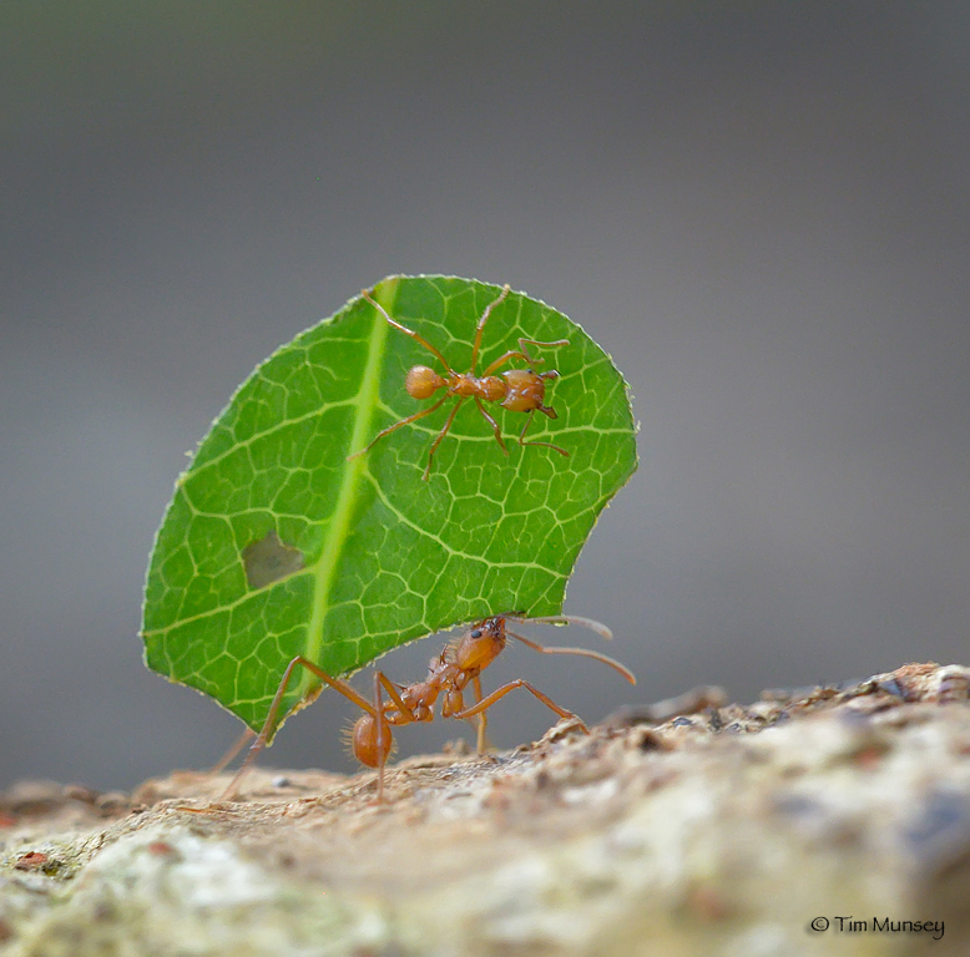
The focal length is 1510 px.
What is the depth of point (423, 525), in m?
0.045
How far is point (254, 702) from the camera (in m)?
0.046
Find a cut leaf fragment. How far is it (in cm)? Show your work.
Pixel: (374, 509)
Endpoints: (146, 639), (606, 355)
Size in pixels = √((606 − 146)² + (639 − 355)²) = 541 px
Physical size ≈ 1.6 cm
Distance = focal length × physical size ÷ size in pixels = 1510 × 1.6 ÷ 541 = 4.5 cm
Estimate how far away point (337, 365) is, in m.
0.044
